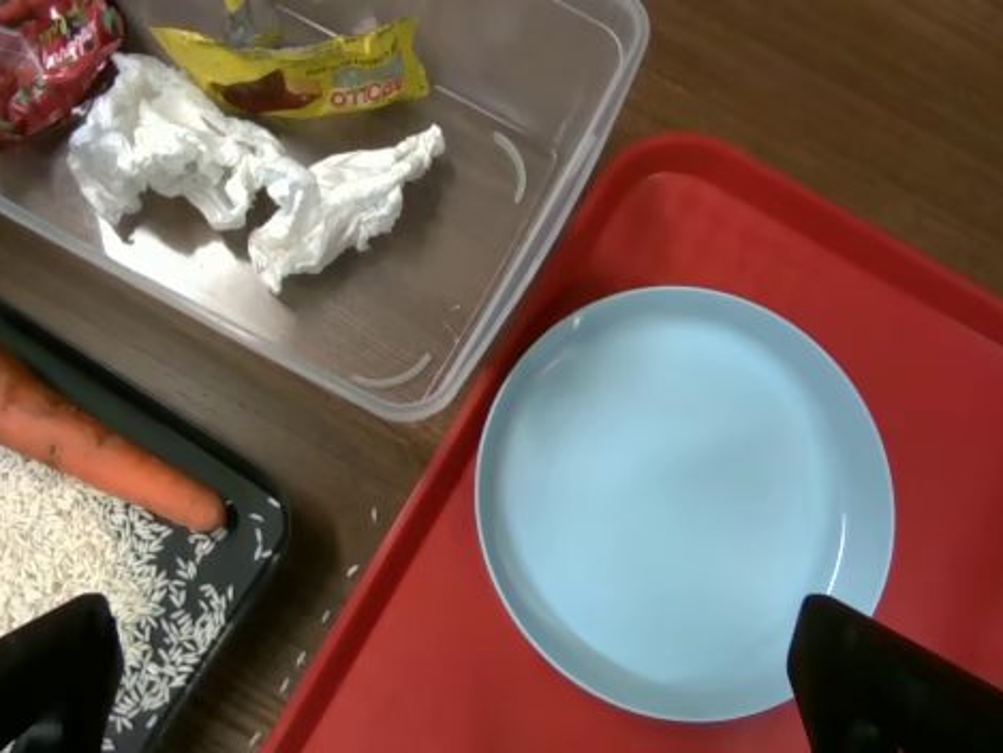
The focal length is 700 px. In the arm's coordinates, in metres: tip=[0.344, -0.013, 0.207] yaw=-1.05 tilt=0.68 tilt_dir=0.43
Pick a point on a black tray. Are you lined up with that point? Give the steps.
Black tray: pixel (257, 525)
Where the gripper would land if lowered vertically: (420, 571)
Offset right in the picture ≈ -0.072 m
Offset up in the picture ≈ 0.018 m
Picture right, in the arm's axes = (cos(yaw), sin(yaw)) = (cos(-1.05), sin(-1.05)) = (0.498, -0.867)
Picture up, in the arm's axes = (-sin(yaw), cos(yaw)) = (0.867, 0.498)
Move = offset right × picture right + offset up × picture up = -0.072 × (0.498, -0.867) + 0.018 × (0.867, 0.498) = (-0.020, 0.071) m
Target = tip + move = (0.344, -0.013) + (-0.020, 0.071) = (0.324, 0.058) m
Length of the move = √((-0.020)² + 0.071²) = 0.074 m
Lined up (within 0.02 m)? 0.074 ≥ 0.02, so no
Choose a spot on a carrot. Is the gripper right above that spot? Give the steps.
Carrot: pixel (43, 418)
Where the gripper would land if lowered vertically: (420, 571)
Offset right in the picture ≈ -0.156 m
Offset up in the picture ≈ 0.060 m
Picture right, in the arm's axes = (cos(yaw), sin(yaw)) = (cos(-1.05), sin(-1.05)) = (0.498, -0.867)
Picture up, in the arm's axes = (-sin(yaw), cos(yaw)) = (0.867, 0.498)
Move = offset right × picture right + offset up × picture up = -0.156 × (0.498, -0.867) + 0.060 × (0.867, 0.498) = (-0.026, 0.165) m
Target = tip + move = (0.344, -0.013) + (-0.026, 0.165) = (0.318, 0.152) m
Length of the move = √((-0.026)² + 0.165²) = 0.167 m
Lined up (within 0.02 m)? 0.167 ≥ 0.02, so no
